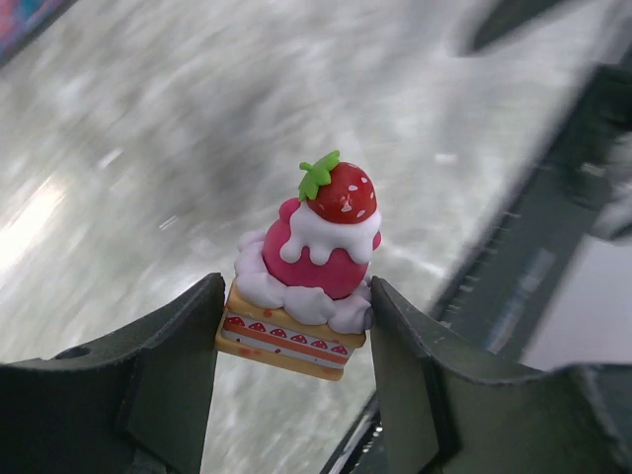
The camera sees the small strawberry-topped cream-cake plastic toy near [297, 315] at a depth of 12.1 cm.
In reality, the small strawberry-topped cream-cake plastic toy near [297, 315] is 4.7 cm wide.
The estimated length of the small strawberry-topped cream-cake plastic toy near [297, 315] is 7.4 cm.
